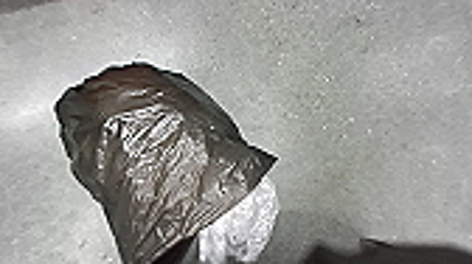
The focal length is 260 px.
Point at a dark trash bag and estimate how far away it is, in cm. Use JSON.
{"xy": [167, 167], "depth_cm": 34.4}
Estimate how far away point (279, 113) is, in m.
0.645
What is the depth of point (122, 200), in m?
0.344
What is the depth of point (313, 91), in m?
0.683
